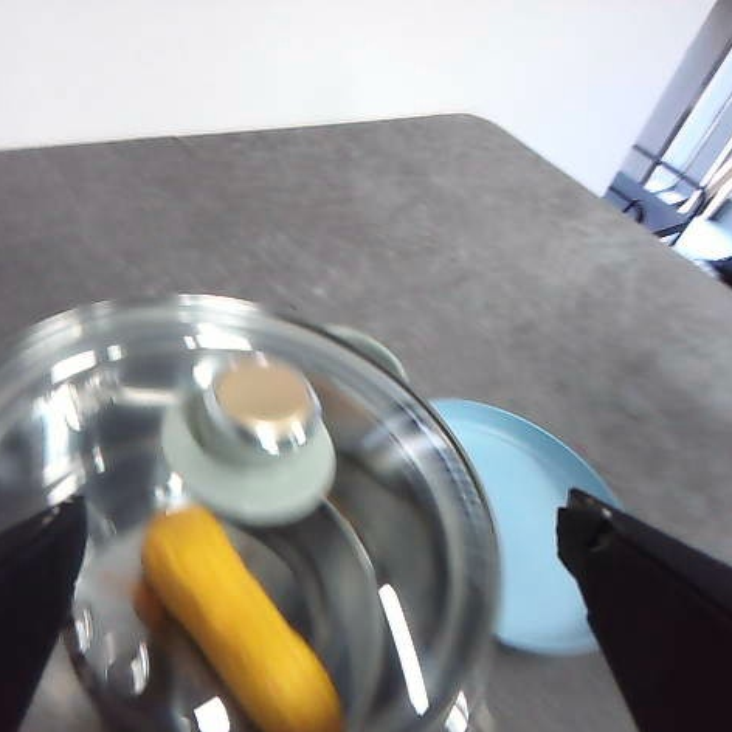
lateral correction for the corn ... Left
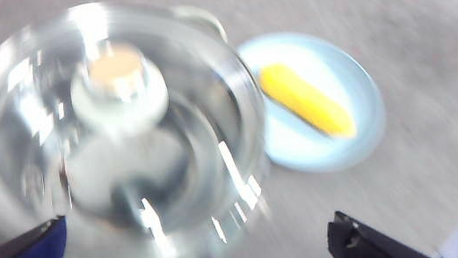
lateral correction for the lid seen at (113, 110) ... Left
